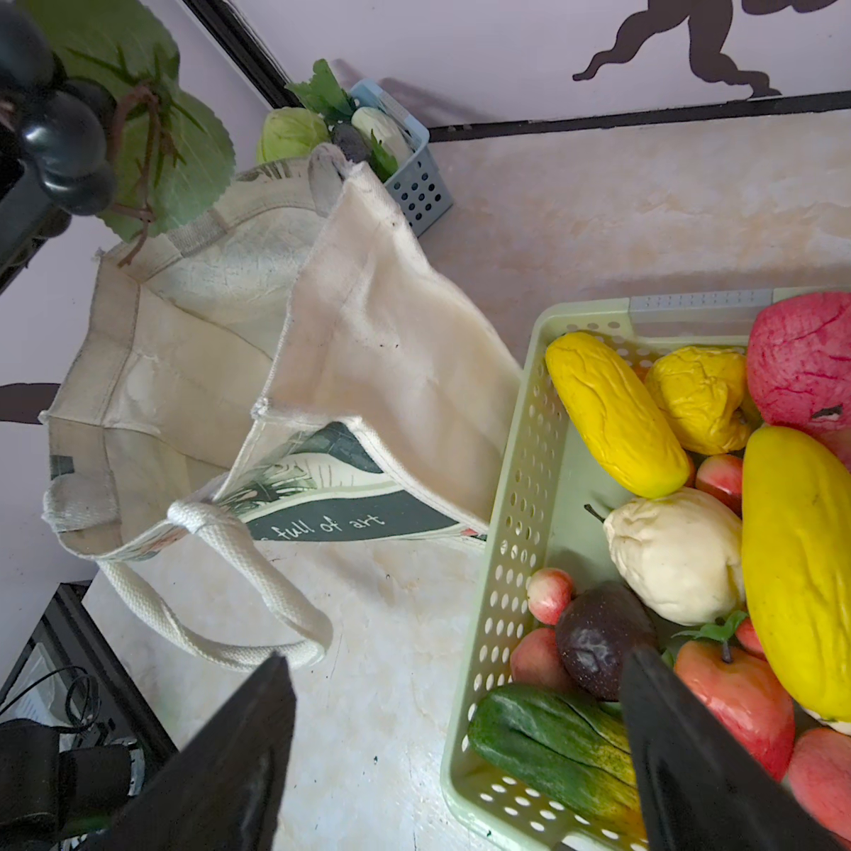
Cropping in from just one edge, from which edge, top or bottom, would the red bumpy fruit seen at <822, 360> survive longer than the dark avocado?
bottom
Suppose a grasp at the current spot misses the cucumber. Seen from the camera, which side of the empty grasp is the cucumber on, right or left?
right
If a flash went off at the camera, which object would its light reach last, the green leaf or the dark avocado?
the dark avocado
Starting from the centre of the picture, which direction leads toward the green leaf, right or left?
left
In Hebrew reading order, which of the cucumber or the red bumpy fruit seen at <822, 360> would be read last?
the cucumber
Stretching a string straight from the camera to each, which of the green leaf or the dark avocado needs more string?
the dark avocado
